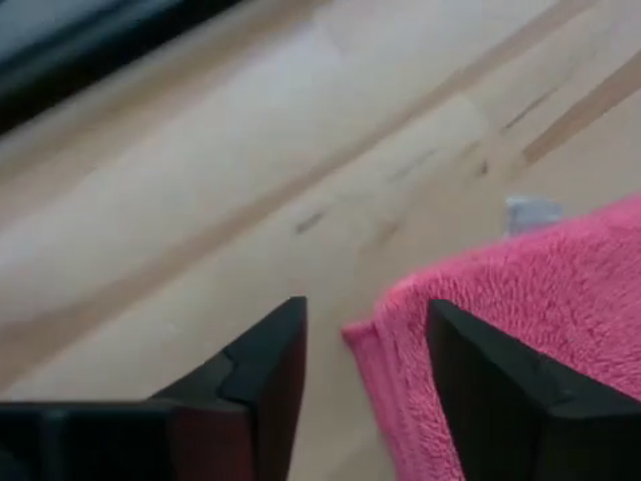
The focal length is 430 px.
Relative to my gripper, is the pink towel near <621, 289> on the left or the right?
right
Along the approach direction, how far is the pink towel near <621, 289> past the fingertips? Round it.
4 cm
